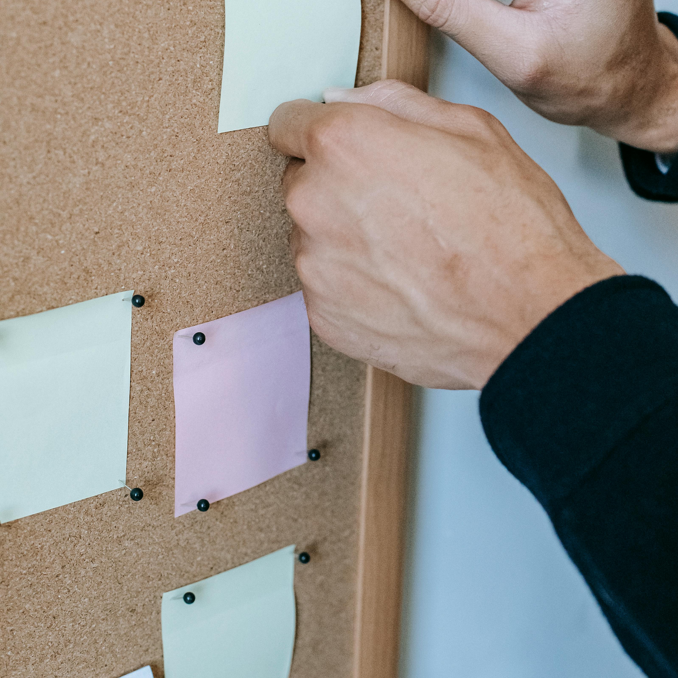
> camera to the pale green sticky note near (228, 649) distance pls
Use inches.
18.8 inches
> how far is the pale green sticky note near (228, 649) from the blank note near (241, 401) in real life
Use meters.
0.113 meters
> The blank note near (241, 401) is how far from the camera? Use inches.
18.0 inches
